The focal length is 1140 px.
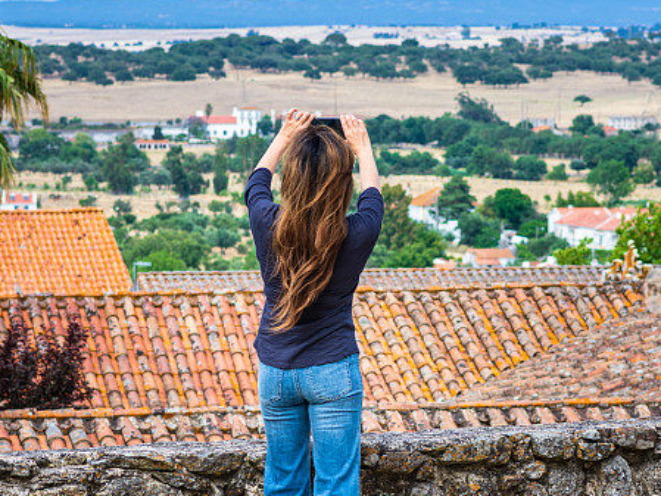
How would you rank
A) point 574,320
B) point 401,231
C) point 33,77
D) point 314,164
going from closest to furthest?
point 314,164
point 574,320
point 33,77
point 401,231

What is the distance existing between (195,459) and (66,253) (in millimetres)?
27247

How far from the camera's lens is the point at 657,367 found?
12.8m

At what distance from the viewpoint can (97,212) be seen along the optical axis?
3254 centimetres

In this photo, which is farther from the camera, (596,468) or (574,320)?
(574,320)

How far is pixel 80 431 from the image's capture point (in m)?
9.70

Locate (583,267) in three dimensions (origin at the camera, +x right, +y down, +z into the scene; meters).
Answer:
(9.02, 0.68, 40.14)

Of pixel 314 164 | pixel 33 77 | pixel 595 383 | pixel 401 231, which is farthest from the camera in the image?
pixel 401 231

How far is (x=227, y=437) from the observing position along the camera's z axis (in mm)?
9503

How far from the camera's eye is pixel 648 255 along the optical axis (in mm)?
41473

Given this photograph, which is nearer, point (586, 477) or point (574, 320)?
point (586, 477)

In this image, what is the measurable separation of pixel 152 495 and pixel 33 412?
19.9 ft

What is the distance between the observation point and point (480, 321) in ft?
48.0

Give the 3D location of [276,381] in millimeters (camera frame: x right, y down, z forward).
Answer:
(-185, 456, 3861)

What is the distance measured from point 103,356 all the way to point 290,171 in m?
9.55

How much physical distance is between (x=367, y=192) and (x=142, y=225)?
69611 mm

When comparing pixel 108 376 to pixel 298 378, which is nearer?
pixel 298 378

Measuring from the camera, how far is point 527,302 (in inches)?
603

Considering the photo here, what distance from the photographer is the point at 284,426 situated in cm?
391

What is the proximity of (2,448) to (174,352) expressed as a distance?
3.69 m

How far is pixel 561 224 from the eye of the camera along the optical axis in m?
67.4

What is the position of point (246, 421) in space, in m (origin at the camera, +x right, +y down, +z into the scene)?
(-0.73, 1.51, 9.85)

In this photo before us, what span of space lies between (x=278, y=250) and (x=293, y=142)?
1.23 ft
